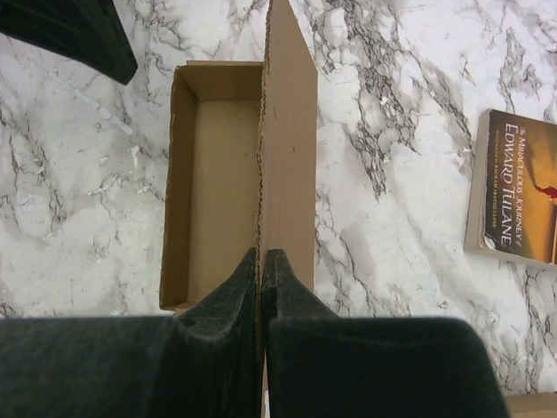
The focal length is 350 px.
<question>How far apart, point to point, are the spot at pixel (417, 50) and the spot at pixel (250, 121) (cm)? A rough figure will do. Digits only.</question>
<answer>17</answer>
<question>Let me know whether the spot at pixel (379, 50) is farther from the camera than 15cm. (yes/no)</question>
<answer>yes</answer>
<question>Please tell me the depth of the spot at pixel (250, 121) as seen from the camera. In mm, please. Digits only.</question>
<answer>300</answer>
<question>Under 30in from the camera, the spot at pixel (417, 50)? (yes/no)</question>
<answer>yes</answer>
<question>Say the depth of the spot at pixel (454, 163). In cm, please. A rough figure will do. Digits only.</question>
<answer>31</answer>
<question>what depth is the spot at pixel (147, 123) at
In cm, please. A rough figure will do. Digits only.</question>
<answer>30</answer>
